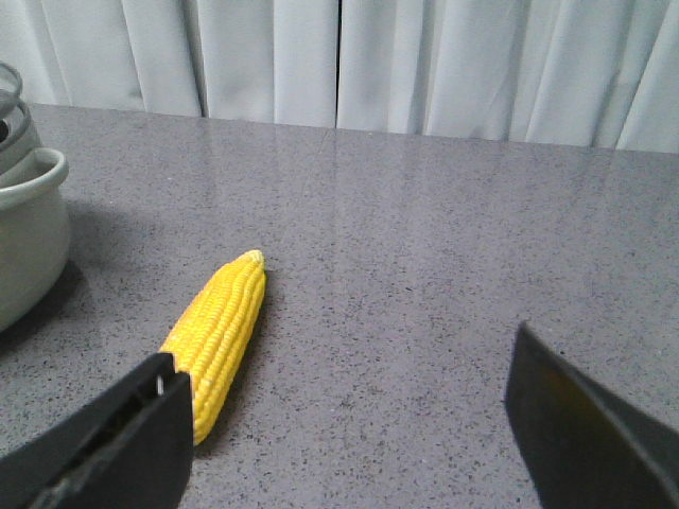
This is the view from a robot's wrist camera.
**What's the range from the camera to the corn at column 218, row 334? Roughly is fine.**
33 centimetres.

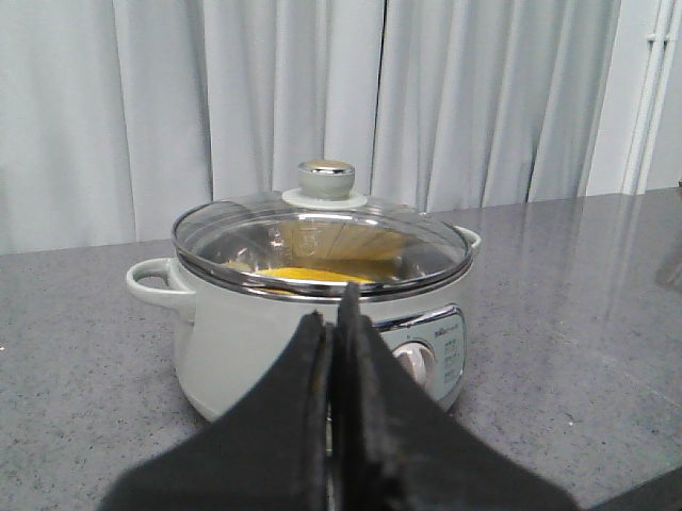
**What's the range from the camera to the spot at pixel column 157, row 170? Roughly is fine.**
79 centimetres.

